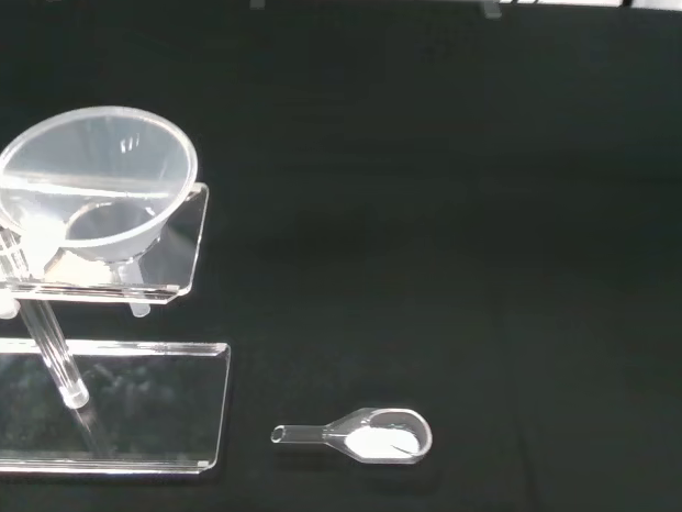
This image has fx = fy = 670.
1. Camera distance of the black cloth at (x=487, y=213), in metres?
0.611 m.
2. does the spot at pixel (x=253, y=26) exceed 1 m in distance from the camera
no
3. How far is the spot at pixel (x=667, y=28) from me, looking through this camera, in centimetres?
84.9 cm, roughly.
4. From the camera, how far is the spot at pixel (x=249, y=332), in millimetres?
Around 511 mm.
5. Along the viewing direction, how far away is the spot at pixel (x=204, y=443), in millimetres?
The camera is 450 mm from the spot at pixel (x=204, y=443).
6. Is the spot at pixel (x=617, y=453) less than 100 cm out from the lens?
yes
